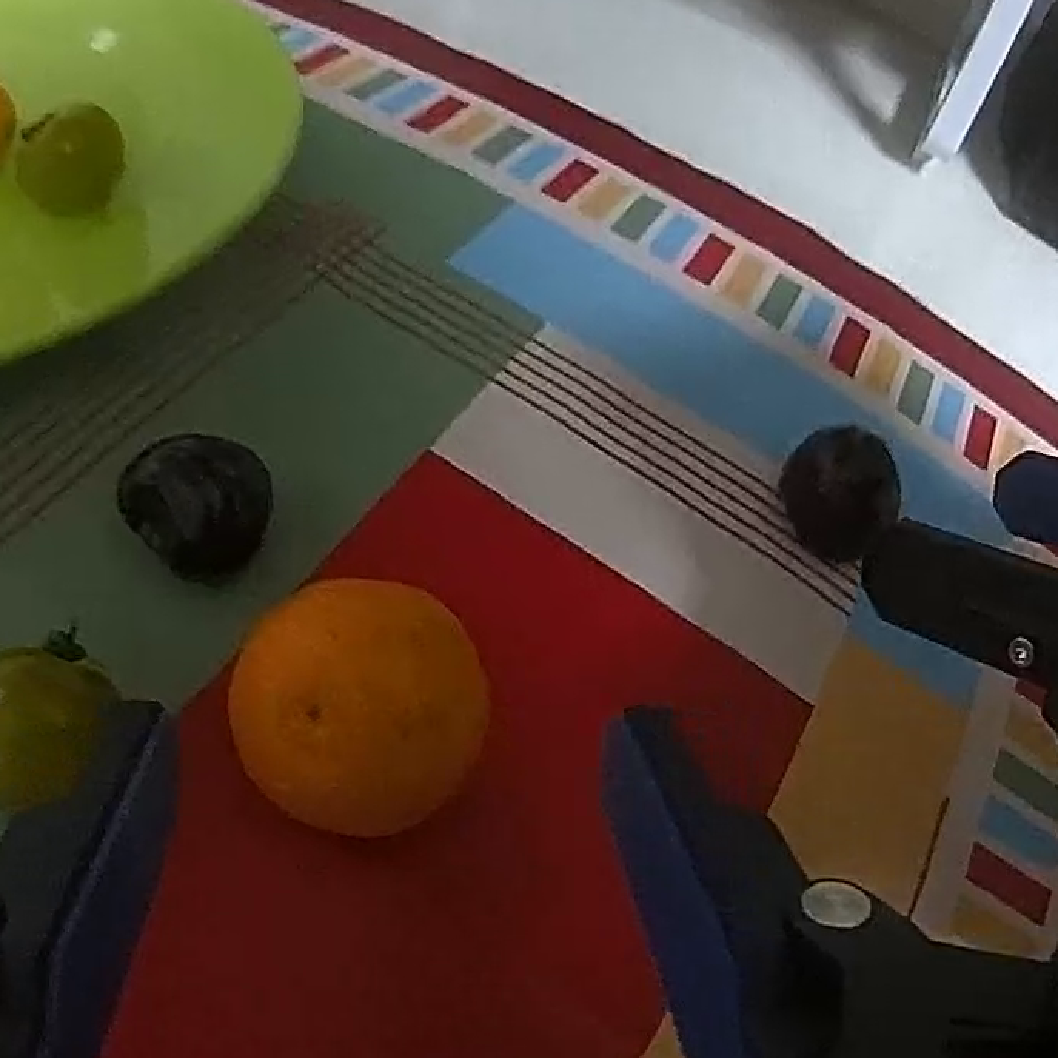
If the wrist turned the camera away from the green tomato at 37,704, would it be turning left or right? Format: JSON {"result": "right"}
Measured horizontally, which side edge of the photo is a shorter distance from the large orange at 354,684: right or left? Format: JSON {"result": "left"}
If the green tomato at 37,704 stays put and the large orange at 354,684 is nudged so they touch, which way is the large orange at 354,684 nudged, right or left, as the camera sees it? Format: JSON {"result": "left"}
